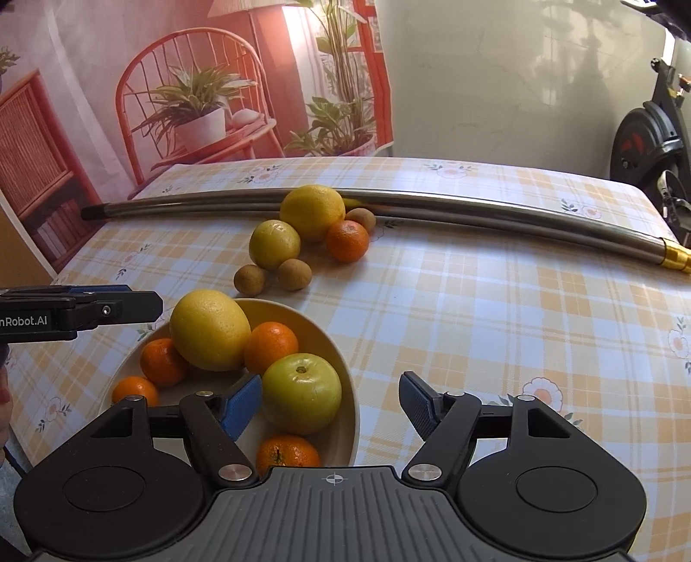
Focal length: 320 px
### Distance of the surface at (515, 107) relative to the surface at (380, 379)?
52.0 in

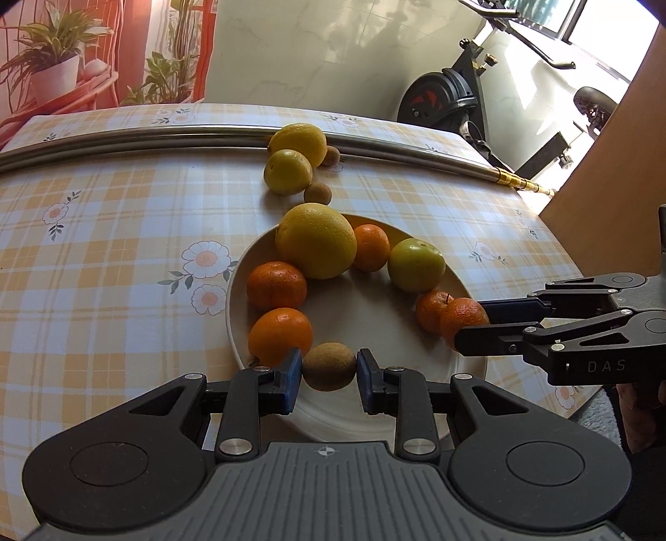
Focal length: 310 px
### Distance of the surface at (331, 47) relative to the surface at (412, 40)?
16.7 in

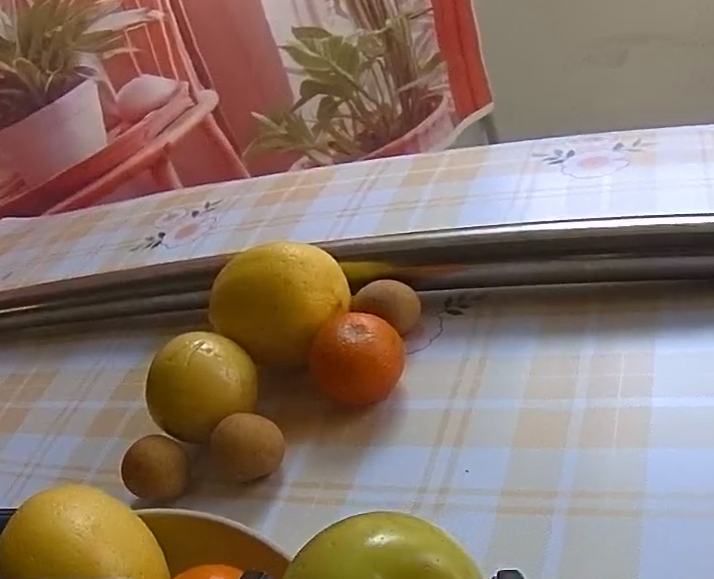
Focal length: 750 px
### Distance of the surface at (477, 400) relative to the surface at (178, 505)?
4.9 in

